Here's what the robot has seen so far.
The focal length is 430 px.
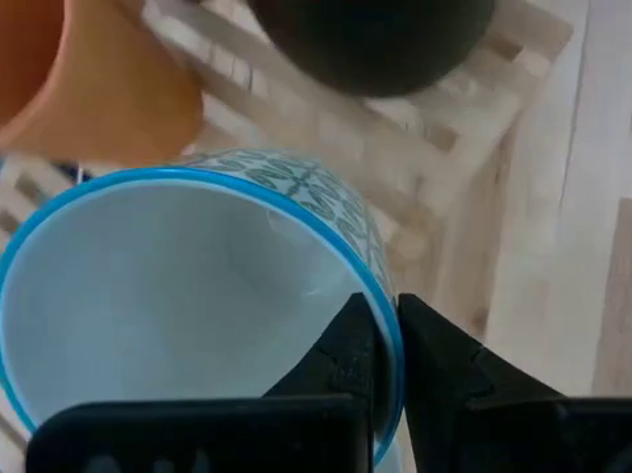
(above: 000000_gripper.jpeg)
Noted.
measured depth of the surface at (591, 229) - 37.6 centimetres
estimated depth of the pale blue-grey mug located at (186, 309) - 14.9 centimetres
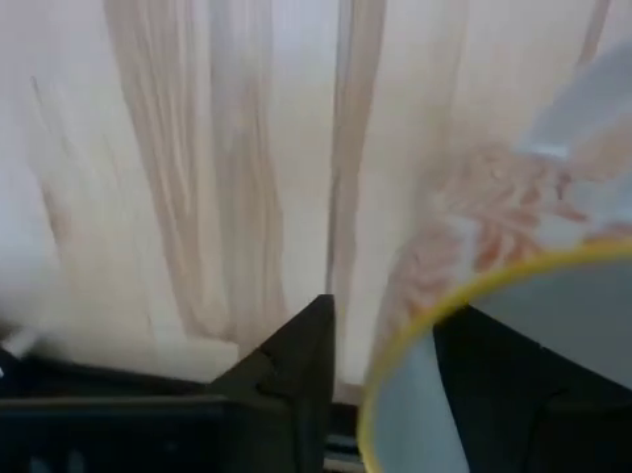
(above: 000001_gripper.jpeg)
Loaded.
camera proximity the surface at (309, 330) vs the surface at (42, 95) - the surface at (309, 330)
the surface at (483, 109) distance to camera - 21.8 centimetres
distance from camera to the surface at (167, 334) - 31.1 centimetres
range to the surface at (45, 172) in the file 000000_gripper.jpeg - 30.7 centimetres
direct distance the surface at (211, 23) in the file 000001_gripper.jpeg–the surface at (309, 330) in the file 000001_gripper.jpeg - 19.1 centimetres
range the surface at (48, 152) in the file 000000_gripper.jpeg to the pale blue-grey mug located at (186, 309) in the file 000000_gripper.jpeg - 11.2 centimetres
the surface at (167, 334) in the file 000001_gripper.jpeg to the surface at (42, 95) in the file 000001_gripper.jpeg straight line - 16.9 centimetres
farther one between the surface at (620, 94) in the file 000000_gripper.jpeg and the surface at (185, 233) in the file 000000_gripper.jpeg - the surface at (620, 94) in the file 000000_gripper.jpeg
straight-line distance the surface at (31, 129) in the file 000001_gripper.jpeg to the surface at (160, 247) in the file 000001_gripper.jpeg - 9.8 centimetres
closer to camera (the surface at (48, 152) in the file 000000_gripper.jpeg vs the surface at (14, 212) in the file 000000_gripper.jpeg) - the surface at (48, 152) in the file 000000_gripper.jpeg
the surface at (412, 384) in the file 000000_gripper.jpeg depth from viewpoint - 8.1 centimetres
